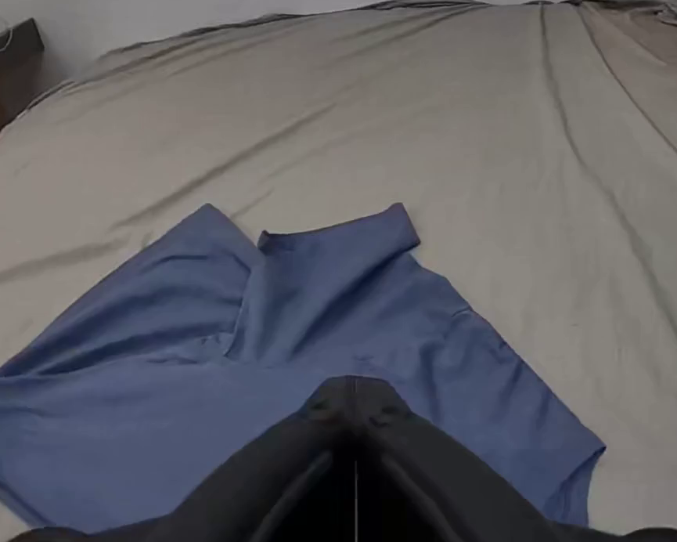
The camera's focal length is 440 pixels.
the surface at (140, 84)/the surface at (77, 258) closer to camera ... surface at (77, 258)
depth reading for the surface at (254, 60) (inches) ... 37
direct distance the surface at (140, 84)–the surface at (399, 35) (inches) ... 26
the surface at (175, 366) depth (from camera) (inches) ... 16
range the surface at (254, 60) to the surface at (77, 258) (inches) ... 25
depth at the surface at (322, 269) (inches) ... 18
